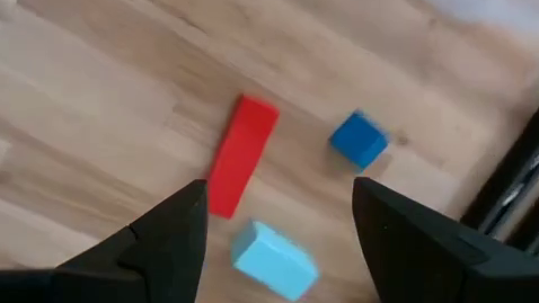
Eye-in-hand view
Q1. After the wrist spins the camera half a turn around its viewing axis, where would the red bar be relative to the blue cube @ (358, 139): right or left?
A1. right

Q2. If a robot asked for the item further right, in the camera's view, chose wrongly, which did it take, the blue cube @ (358, 139) or the red bar?
A2. the red bar

